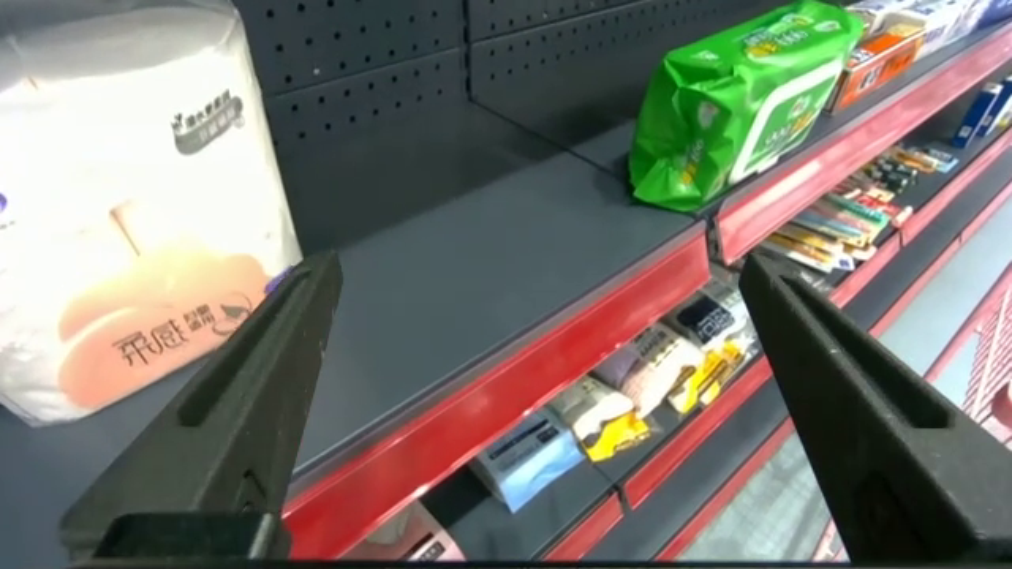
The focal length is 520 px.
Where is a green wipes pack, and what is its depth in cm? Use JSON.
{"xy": [739, 89], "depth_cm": 32.3}
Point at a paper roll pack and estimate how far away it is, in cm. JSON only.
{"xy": [149, 242], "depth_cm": 25.2}
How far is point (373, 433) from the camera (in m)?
0.263
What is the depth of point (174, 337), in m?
0.291
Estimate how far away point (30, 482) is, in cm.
26.3
